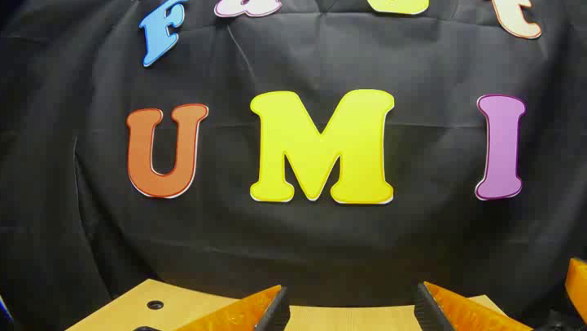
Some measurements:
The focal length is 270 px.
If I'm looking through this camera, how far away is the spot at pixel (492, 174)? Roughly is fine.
47 cm.
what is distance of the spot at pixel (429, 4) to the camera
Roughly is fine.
51 cm.
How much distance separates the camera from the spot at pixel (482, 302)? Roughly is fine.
46 cm.
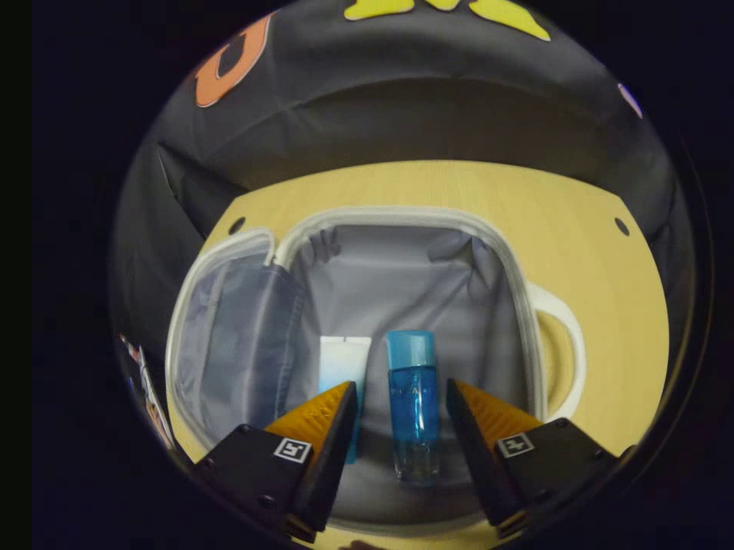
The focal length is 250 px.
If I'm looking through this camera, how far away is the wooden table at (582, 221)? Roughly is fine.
30 cm.
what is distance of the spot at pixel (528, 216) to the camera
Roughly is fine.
32 cm.
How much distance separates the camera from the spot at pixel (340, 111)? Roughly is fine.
39 cm.
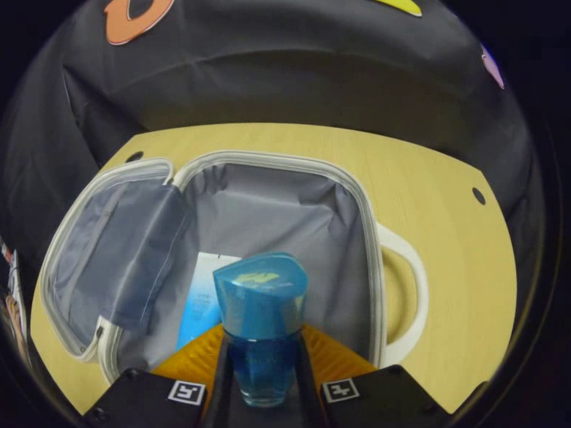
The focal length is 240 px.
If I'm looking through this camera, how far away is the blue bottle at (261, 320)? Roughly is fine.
9 cm.
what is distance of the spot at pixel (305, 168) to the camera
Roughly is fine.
26 cm.
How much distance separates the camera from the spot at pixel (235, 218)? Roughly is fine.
30 cm.
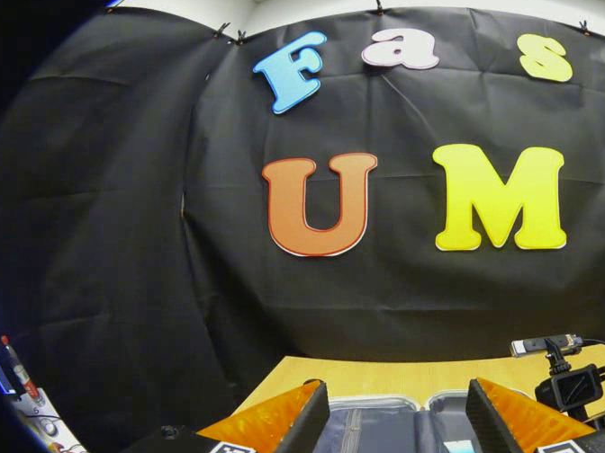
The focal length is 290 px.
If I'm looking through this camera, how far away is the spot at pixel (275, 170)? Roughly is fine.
79 cm.
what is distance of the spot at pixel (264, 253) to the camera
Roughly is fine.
78 cm.
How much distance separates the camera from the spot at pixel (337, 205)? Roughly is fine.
71 cm.
